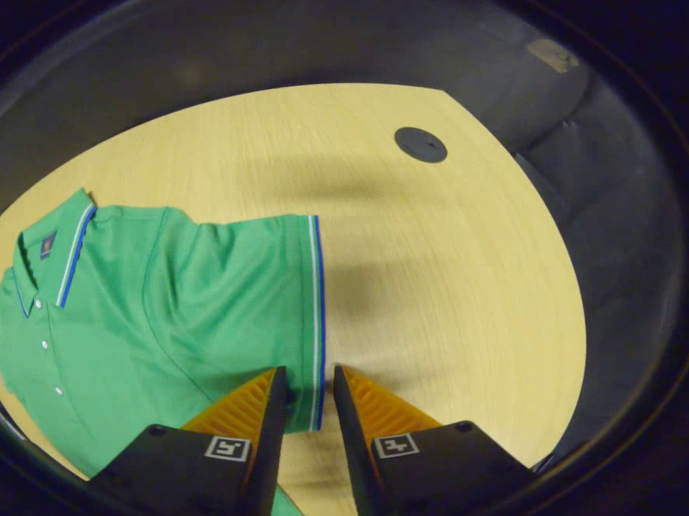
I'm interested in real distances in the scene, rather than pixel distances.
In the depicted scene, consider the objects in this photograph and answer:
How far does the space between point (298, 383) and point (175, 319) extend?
0.087 m

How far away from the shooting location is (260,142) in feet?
0.584

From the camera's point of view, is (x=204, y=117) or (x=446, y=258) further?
(x=204, y=117)

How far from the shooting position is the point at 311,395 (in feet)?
0.396

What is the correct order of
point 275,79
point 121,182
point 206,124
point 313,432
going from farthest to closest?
point 275,79 > point 206,124 > point 121,182 > point 313,432

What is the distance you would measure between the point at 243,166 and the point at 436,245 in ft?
0.504

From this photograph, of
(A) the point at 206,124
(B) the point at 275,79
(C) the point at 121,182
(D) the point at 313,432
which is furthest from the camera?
(B) the point at 275,79

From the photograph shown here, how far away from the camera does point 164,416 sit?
0.096m

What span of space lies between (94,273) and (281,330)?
152 millimetres

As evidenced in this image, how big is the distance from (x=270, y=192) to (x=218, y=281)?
7.7cm

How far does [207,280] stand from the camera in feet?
0.445

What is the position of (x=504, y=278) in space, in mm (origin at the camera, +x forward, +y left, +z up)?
(163, -124, -16)

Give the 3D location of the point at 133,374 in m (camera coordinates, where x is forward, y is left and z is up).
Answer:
(0.099, 0.129, -0.085)

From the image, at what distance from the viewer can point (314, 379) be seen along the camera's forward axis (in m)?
0.124

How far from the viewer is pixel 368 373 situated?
0.423 ft

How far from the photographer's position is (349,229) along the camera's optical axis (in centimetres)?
15.8

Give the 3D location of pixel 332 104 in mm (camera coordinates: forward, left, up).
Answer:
(208, 4, 175)

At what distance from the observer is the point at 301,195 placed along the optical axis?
6.41 inches

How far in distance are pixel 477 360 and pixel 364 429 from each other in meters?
0.103

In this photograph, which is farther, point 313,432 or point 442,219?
point 442,219

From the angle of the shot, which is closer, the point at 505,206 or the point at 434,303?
the point at 434,303

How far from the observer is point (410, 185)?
178 millimetres
